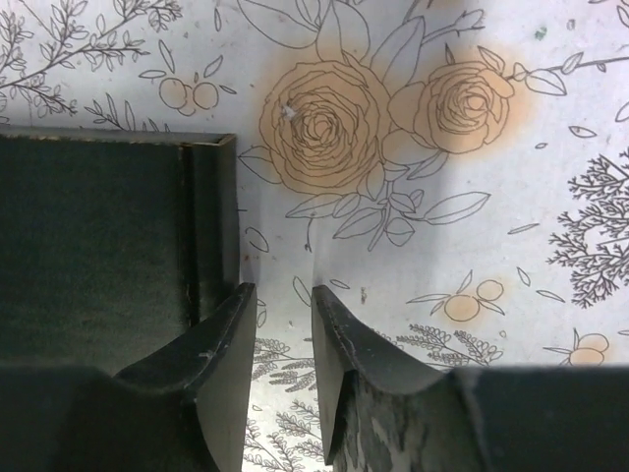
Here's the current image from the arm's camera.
**Find the distance between the surface at column 548, row 219 and the camera. (Unit: m)**
0.137

**i need the depth for the surface at column 258, row 36
(Unit: m)**
0.123

**Say the depth of the surface at column 381, row 60. (Unit: m)**
0.124

**Can you tell how far the surface at column 27, row 155 is from the camera in m?**
0.115

**Is it the surface at column 557, row 339 or the surface at column 534, row 150 that's farther from the camera?**
surface at column 557, row 339

**So how far away from us is the surface at column 339, row 184 in this picture in m?**
0.137

**Distance from the surface at column 27, row 155 to the surface at column 548, row 219 in m?**
0.157

